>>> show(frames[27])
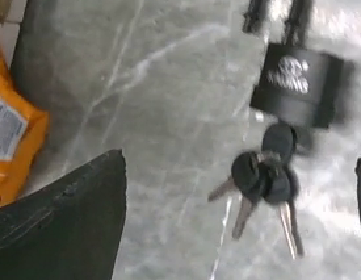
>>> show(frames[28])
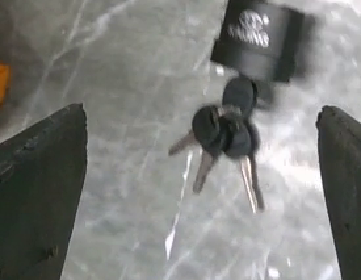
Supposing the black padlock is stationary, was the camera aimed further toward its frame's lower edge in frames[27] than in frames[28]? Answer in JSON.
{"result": "no"}
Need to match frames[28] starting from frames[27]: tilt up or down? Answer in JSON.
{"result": "down"}
